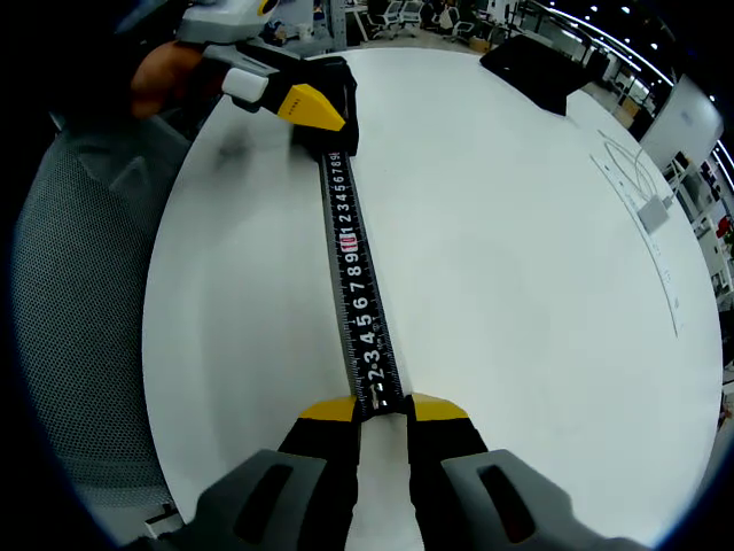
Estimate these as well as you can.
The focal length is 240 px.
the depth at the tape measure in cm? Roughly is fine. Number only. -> 12
